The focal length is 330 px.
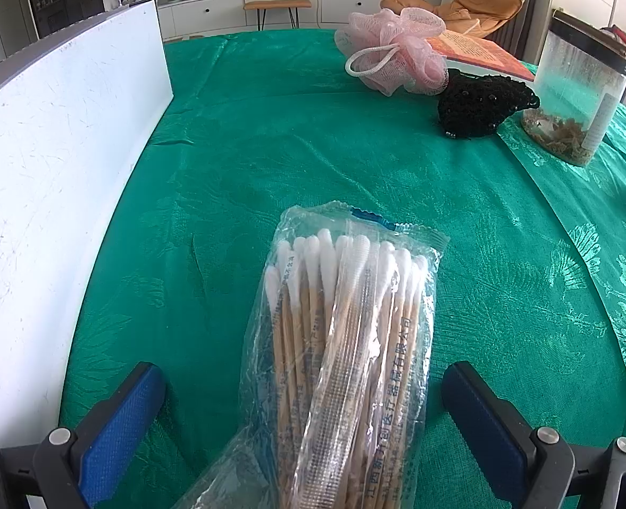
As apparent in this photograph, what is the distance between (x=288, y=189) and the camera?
0.169 m

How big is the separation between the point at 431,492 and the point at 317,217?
0.105 meters

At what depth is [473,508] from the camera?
76 mm

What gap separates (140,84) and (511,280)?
0.252 m

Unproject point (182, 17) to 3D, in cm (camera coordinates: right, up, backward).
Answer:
(-99.2, 187.7, -192.8)

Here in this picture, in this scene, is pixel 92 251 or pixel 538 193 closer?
pixel 92 251

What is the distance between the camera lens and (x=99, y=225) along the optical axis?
0.142 meters

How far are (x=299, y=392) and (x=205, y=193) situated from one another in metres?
0.122

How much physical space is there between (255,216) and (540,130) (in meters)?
0.253

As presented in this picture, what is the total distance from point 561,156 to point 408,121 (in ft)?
0.475

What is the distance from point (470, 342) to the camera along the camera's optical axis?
117mm

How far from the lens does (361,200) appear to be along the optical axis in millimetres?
165

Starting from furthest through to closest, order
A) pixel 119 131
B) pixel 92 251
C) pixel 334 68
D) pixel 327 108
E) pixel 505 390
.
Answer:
pixel 334 68 > pixel 327 108 > pixel 119 131 > pixel 92 251 > pixel 505 390

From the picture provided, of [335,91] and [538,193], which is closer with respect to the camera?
[538,193]

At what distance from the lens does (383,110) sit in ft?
0.762

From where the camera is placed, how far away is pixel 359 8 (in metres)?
1.998

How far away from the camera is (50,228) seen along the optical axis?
10.0 cm

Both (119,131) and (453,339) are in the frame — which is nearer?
(453,339)

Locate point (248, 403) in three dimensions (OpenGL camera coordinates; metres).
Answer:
(-0.020, -0.047, -0.095)

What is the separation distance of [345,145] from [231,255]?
4.13 inches

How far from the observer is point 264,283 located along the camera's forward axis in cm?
10.8

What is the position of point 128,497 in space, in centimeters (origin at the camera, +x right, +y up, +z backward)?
(-6.2, -8.2, -7.5)

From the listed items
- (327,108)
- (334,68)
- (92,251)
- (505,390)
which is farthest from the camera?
(334,68)
